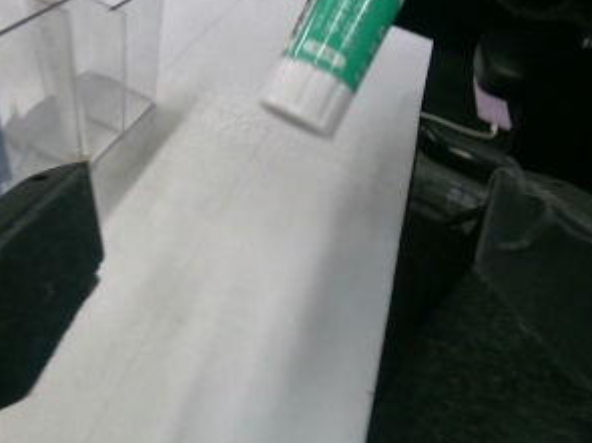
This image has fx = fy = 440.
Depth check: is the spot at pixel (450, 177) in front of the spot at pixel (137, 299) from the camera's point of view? no
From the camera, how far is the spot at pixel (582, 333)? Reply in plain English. The depth is 7.0 centimeters.
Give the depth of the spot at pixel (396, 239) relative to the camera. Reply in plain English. Somewhere near 28.5 centimeters.
